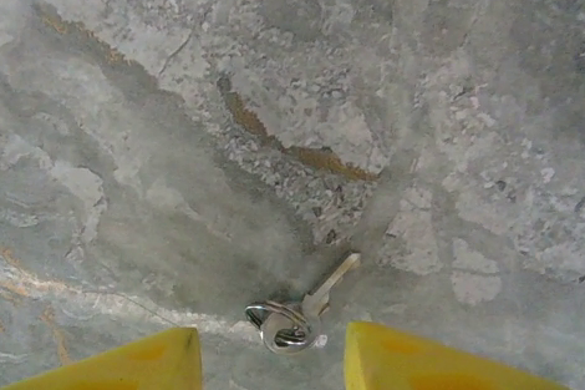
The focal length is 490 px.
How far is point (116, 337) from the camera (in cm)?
11.6
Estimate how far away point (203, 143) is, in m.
0.106
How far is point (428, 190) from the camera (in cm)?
10.7
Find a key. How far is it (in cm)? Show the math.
Location: (318, 300)
Opposite edges: (306, 314), (358, 253)
Apparent size = sqrt((358 - 306)^2 + (314 - 253)^2) = 80 px
Physical size: about 1.9 cm
Depth = focal length * physical size / apparent size = 490 * 1.9 / 80 = 11.6 cm
